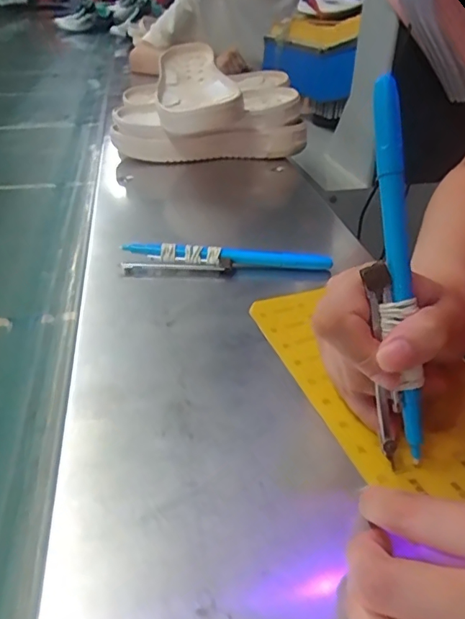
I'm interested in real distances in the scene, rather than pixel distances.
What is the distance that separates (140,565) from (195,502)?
0.035 metres

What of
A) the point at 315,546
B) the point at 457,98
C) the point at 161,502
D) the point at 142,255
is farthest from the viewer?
the point at 457,98

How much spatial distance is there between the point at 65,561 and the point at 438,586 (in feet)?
0.460

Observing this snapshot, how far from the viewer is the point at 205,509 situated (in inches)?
8.60

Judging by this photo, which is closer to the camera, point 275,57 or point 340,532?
point 340,532

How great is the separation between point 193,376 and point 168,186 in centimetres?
37.7

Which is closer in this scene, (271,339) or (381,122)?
(381,122)

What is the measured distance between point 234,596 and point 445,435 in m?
0.135

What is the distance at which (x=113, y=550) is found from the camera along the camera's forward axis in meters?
0.202

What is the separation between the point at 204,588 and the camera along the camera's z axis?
187 mm

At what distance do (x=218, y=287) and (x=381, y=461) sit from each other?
0.635 ft

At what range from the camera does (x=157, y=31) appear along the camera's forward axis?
1.180m

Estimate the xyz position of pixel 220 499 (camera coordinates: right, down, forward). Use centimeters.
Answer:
(-0.5, 8.6, 22.1)

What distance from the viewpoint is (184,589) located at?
188 mm

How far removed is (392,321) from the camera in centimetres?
22.1

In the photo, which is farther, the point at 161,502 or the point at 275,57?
the point at 275,57

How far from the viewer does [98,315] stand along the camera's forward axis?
0.342 m

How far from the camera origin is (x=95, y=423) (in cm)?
26.0

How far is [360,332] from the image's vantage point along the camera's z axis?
213mm

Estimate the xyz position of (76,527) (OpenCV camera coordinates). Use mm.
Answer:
(-67, 94, 210)

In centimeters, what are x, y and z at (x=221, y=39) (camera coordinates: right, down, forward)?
(-2.8, -66.0, 124.0)

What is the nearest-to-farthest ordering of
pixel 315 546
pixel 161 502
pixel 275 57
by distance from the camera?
pixel 315 546 → pixel 161 502 → pixel 275 57

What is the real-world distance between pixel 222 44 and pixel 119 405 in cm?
119.6
